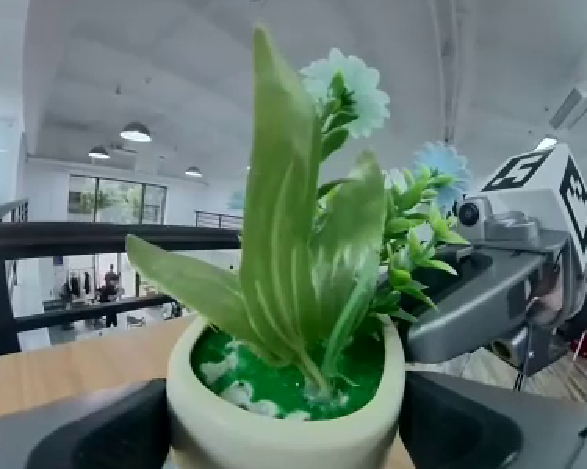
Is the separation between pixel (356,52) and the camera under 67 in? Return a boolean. False
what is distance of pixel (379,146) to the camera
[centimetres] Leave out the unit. 548.2
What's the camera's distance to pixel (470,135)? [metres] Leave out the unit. 4.174
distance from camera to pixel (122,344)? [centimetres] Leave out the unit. 43.4
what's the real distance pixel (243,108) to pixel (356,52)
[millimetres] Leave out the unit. 2693
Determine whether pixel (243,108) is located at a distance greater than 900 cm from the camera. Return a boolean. False
